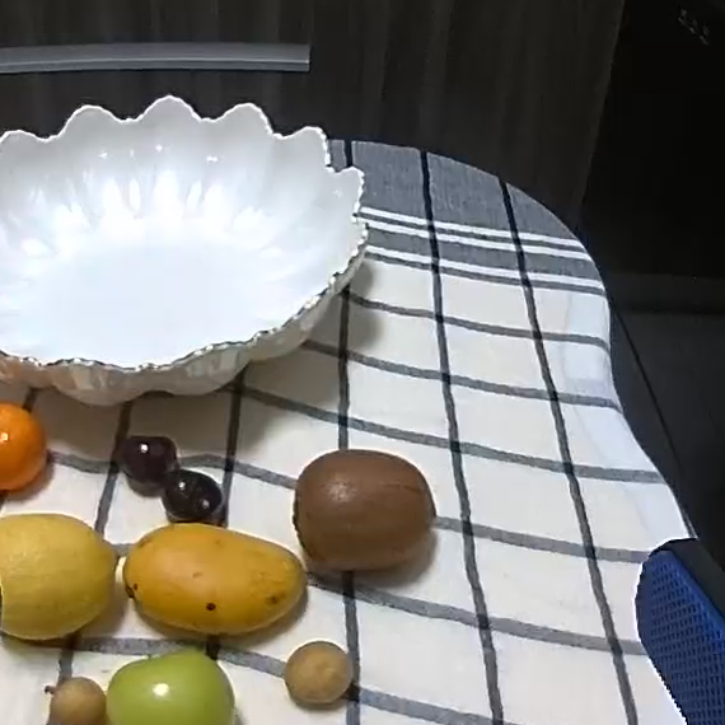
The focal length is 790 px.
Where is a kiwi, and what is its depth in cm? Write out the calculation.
Location: (363, 511)
Edge pixels: (293, 512), (435, 512)
Apparent span = 435 - 293 = 142 px
Real span ≈ 6.3 cm
Distance from the camera = focal length × real span / apparent span = 790 × 6.3 / 142 = 35.0 cm
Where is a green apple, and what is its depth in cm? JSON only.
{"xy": [171, 710], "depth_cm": 25.2}
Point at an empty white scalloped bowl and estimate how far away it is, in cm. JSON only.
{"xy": [305, 192], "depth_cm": 52.9}
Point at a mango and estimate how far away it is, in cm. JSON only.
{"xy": [215, 576], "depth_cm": 31.0}
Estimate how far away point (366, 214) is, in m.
0.590
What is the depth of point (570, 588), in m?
0.343
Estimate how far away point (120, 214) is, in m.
0.558
